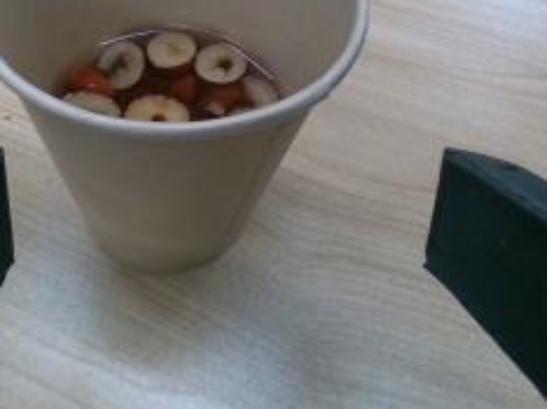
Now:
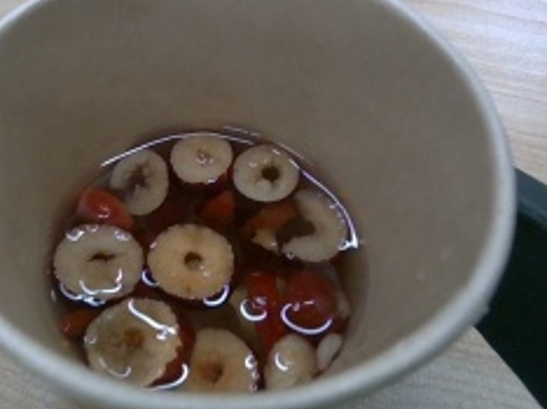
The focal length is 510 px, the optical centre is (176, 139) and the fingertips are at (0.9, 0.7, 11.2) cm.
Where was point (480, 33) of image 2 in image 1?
out of view
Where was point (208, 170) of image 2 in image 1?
[176, 58]
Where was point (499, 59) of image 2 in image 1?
[440, 7]
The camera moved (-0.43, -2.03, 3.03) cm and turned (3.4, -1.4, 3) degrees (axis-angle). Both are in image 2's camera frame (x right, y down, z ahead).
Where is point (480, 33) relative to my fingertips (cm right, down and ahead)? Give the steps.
Same point in image 1: out of view, so can't triangulate
Depth by eye ≈ 19.6 cm
Right of the camera = (x - centre x) × depth / focal length = (480 - 176) × 19.6 / 510 = 11.7 cm
Down from the camera = (y - centre y) × depth / focal length = (33 - 139) × 19.6 / 510 = -4.1 cm
Offset = (right, down, depth) - fingertips = (11.7, -4.1, 19.6) - (0.9, 0.7, 11.2) = (10.8, -4.8, 8.4) cm
Is that point where the fingertips would close? no
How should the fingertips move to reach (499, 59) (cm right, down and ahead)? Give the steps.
Same point in image 1: (440, 7)
Lens distortion: small
Corrected for the turn = (440, 7) rotated by (-3.4, 1.4, -3) degrees = (446, 24)
Shift in x = 446 - 499 = -53 px
Pixels from centre = 446 - 176 = 270 px
Depth = (focal length × move right - pixels from centre × move ahead) / shift = (510 × (-0.43) - 270 × 3.03) / (-53) = (-219.3 - 818.1) / (-53) = -1037.4 / (-53) = 19.6 cm
Right of the camera = (x - centre x) × depth / focal length = (499 - 176) × 19.6 / 510 = 12.4 cm
Down from the camera = (y - centre y) × depth / focal length = (59 - 139) × 19.6 / 510 = -3.1 cm
Offset = (right, down, depth) - fingertips = (12.4, -3.1, 19.6) - (0.9, 0.7, 11.2) = (11.5, -3.8, 8.4) cm
Is that point where the fingertips would close? no
